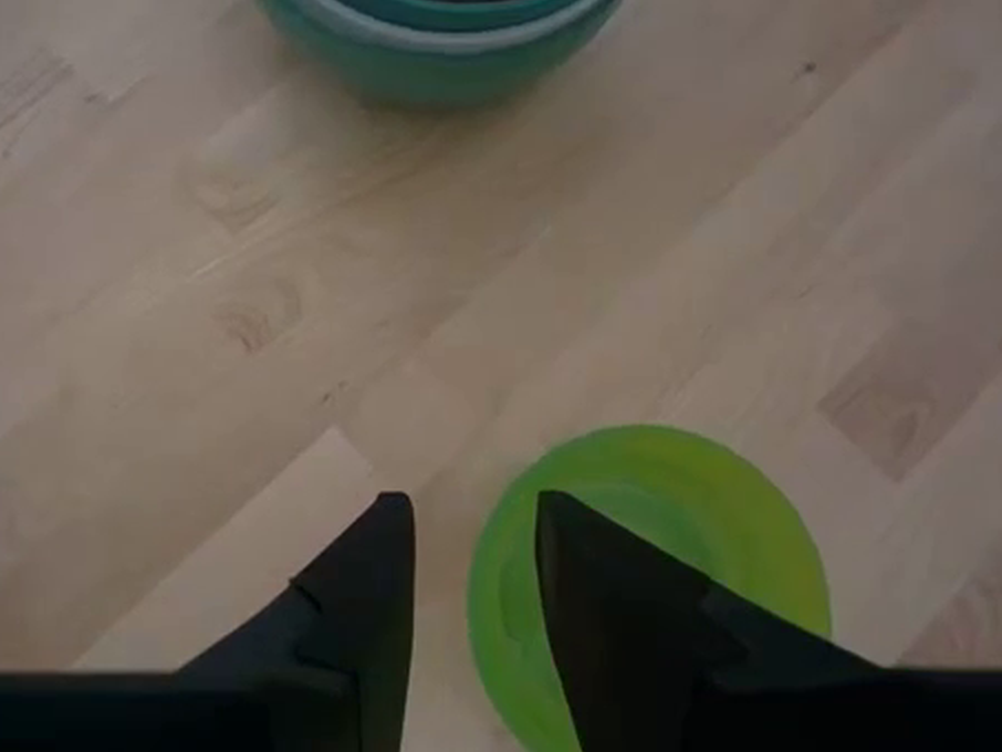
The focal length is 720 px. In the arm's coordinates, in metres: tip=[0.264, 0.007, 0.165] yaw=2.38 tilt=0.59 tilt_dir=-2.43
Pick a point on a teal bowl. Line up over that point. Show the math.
Teal bowl: at (401, 76)
Spot straight below the gripper: (415, 553)
Error right in the image: about -0.007 m
Error up in the image: about 0.167 m
Image right, in the arm's axes = (cos(yaw), sin(yaw)) = (cos(2.38), sin(2.38)) = (-0.724, 0.690)
Image up, in the arm's axes = (-sin(yaw), cos(yaw)) = (-0.690, -0.724)
Move = error right * image right + error up * image up = -0.007 * (-0.724, 0.690) + 0.167 * (-0.690, -0.724) = (-0.110, -0.126) m
New position = tip + move = (0.264, 0.007) + (-0.110, -0.126) = (0.154, -0.119) m
Distance to move = sqrt((-0.110)^2 + (-0.126)^2) = 0.167 m
Lined up already (within 0.02 m)? 0.167 >= 0.02, so no
